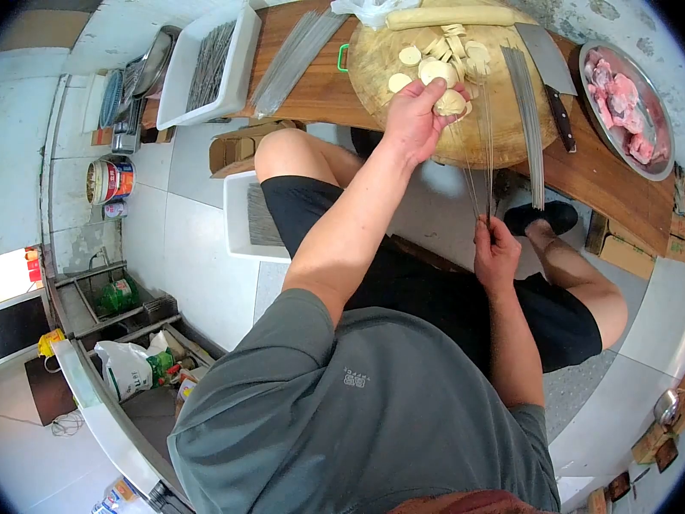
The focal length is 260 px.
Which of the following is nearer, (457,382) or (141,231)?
(457,382)

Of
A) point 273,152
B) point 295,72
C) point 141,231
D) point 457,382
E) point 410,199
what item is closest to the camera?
point 457,382

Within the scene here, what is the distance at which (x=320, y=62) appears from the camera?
0.515 m

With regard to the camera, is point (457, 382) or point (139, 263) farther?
point (139, 263)

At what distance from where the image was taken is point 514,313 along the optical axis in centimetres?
33.8

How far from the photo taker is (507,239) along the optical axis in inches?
12.54

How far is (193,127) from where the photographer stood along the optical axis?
106.9 centimetres

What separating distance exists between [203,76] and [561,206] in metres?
1.174

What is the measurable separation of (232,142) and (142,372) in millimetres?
1095

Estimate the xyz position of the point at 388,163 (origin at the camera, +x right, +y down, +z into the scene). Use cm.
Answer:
(5.7, -11.5, 30.8)

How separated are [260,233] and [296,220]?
2.231 ft

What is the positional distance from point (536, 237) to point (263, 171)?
662 mm

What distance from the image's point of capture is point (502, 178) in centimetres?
68.1

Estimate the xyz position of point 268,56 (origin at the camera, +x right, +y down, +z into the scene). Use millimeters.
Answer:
(-202, -552, 549)

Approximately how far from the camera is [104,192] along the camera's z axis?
1108 millimetres

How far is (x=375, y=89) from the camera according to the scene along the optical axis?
0.425m

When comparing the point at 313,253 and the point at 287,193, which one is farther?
the point at 287,193

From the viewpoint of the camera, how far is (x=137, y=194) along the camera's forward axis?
136.1cm

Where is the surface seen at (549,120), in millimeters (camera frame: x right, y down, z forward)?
(373, -248, 315)

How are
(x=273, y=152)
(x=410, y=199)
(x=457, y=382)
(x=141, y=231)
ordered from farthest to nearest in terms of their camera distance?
(x=141, y=231) > (x=410, y=199) > (x=273, y=152) > (x=457, y=382)

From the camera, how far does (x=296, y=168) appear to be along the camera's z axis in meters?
0.401

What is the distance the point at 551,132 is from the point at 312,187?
17.57 inches

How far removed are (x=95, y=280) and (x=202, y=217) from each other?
1352mm
